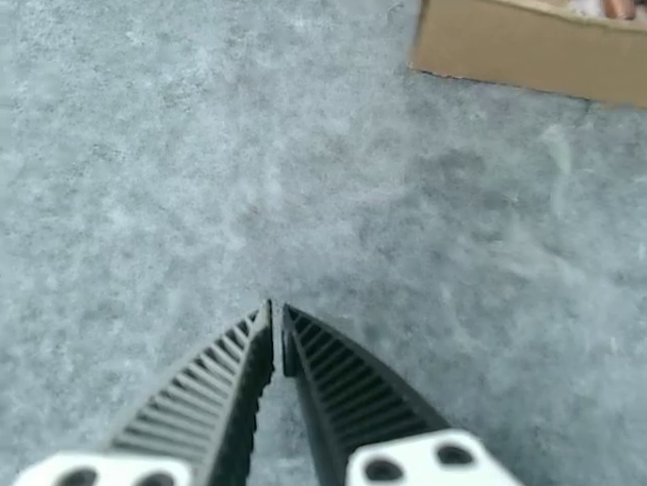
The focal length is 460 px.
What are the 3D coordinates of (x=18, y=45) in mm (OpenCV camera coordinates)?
(-130, -84, 197)

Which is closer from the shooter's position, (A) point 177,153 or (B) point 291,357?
(B) point 291,357

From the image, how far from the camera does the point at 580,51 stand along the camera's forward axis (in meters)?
0.15

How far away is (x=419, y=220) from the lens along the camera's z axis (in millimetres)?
161

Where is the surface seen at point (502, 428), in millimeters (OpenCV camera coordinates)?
(54, 56, 140)

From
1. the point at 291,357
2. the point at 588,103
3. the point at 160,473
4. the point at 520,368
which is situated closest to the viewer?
the point at 160,473

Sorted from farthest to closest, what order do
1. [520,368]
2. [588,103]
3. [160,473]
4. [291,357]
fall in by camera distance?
[588,103] > [520,368] > [291,357] > [160,473]

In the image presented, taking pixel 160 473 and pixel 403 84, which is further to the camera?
pixel 403 84

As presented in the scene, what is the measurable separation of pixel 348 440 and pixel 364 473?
0.01 meters

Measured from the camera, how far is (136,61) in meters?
0.19

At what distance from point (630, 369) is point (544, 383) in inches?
1.08

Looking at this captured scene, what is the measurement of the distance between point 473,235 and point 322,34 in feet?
0.33

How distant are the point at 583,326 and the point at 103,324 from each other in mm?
157

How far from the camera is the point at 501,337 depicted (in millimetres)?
148

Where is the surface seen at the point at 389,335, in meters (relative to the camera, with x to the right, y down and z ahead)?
(0.021, 0.030, 0.150)

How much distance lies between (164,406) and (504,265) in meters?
0.12

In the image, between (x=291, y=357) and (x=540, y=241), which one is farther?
(x=540, y=241)

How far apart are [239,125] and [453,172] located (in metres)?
0.08

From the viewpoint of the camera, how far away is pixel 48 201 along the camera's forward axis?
17.0cm

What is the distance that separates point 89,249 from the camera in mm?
164

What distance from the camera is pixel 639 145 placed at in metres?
0.17

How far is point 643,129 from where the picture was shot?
0.17m

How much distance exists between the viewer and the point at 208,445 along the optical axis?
0.08m
